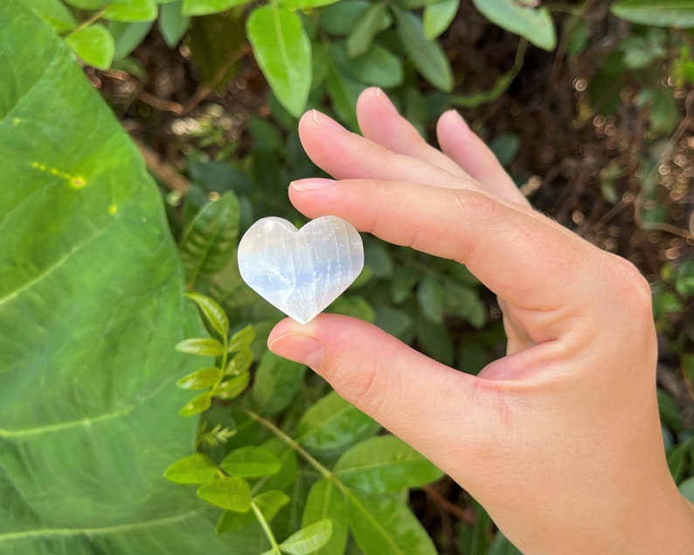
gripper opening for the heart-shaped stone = 0.030 m
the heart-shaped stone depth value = 0.227 m
